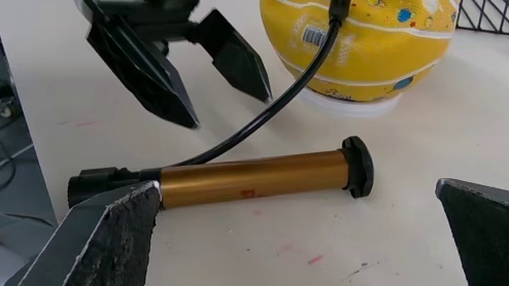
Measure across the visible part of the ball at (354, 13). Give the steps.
True size ≈ 16.0 cm
Endpoints: (262, 13), (456, 13)
Size in pixels = 456 - 262 = 194 px
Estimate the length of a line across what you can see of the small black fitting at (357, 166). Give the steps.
True size ≈ 4.4 cm
Endpoints: (356, 136), (359, 197)
Size in pixels = √((359 - 356)² + (197 - 136)²) = 61 px
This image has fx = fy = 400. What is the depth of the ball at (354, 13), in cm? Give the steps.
Depth = focal length × true size / size in pixels = 400 × 16.0 / 194 = 33.0 cm
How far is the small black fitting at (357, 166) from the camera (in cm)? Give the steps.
Depth = focal length × true size / size in pixels = 400 × 4.4 / 61 = 28.9 cm
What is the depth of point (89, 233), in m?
0.067
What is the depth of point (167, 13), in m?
0.242
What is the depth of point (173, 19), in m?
0.250
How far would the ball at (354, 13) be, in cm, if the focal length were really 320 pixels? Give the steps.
Depth = focal length × true size / size in pixels = 320 × 16.0 / 194 = 26.4 cm
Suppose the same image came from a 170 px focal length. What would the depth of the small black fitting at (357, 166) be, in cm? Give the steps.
Depth = focal length × true size / size in pixels = 170 × 4.4 / 61 = 12.3 cm
